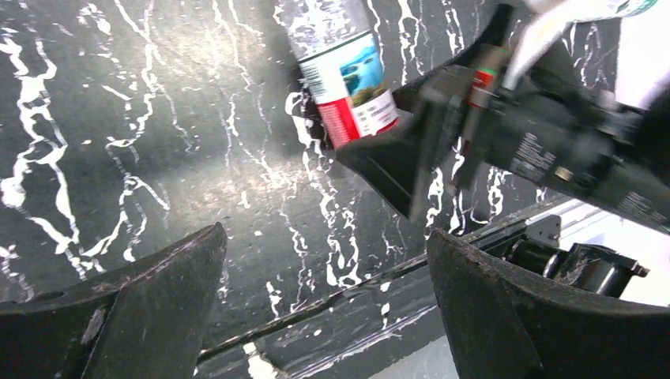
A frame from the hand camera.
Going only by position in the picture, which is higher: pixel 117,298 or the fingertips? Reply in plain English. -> The fingertips are higher in the picture.
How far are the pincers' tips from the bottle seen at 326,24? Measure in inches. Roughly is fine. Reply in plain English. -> 9in, roughly.
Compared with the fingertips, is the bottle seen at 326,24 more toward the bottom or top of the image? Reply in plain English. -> The bottle seen at 326,24 is nearer the top of the image than the fingertips.
